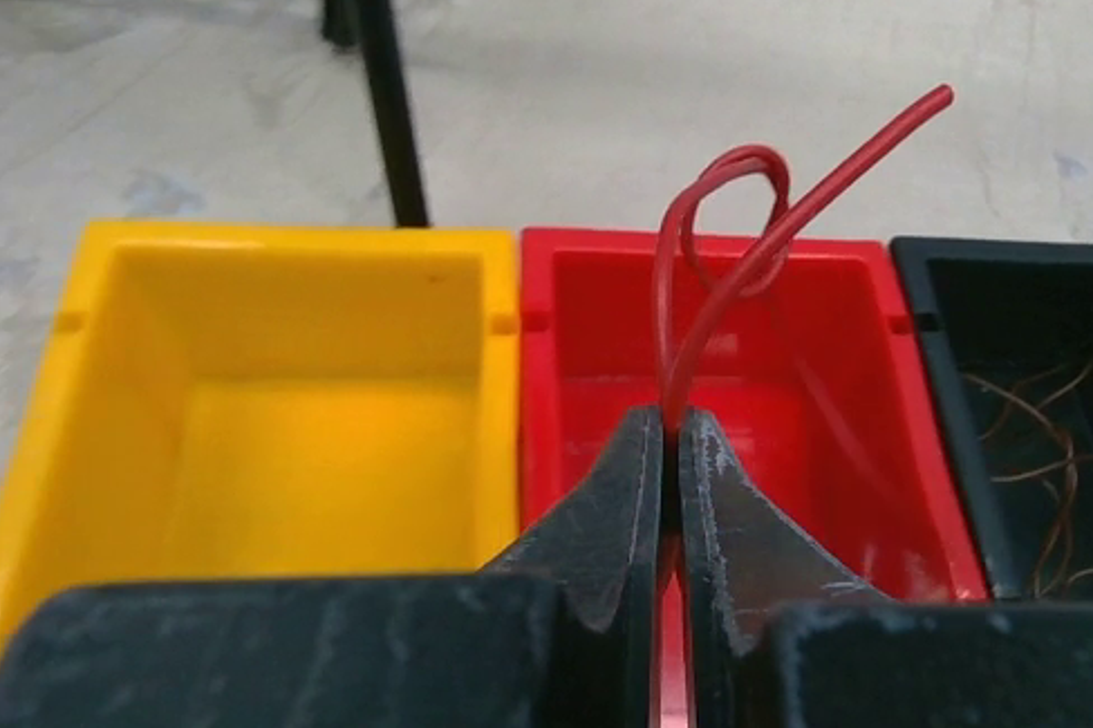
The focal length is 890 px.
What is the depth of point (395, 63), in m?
0.278
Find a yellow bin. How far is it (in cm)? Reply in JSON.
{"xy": [267, 402], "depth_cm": 30.3}
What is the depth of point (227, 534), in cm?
27.8
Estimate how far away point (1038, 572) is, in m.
0.316
